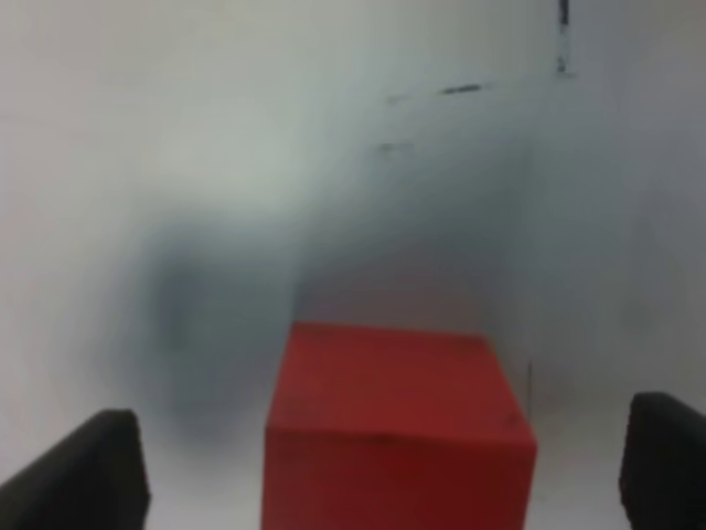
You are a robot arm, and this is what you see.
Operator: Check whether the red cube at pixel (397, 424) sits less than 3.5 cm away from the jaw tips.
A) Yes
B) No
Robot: A
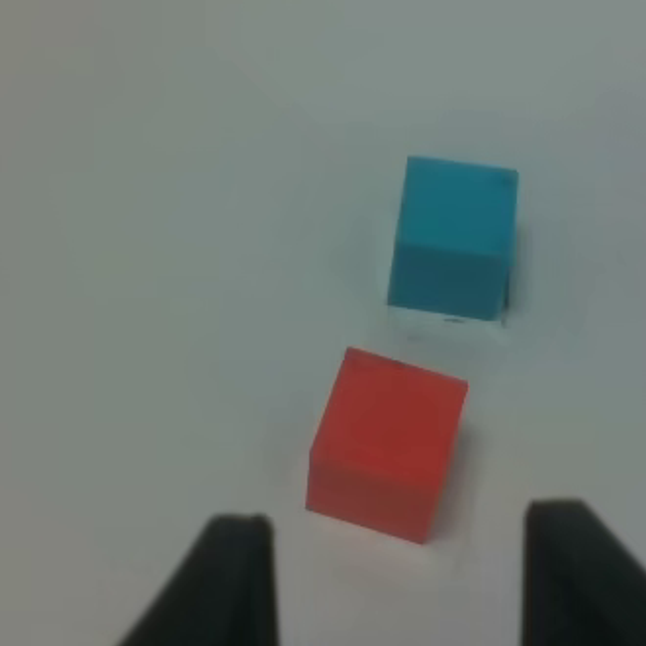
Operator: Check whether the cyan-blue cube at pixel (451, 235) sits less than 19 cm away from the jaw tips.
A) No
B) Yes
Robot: A
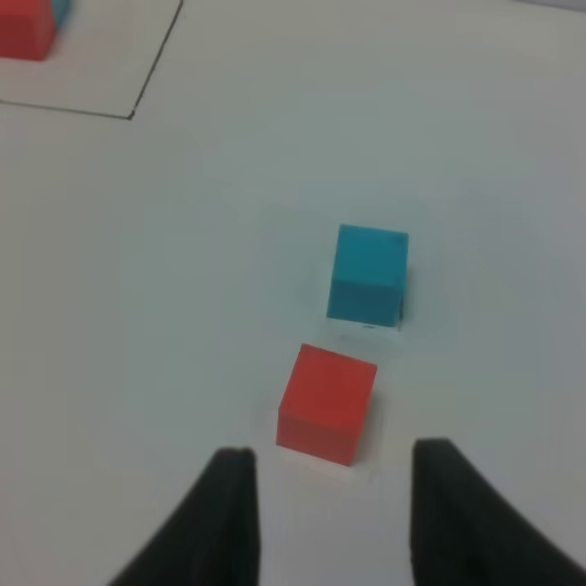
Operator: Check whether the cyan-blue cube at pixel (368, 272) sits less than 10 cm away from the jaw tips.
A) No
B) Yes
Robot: A
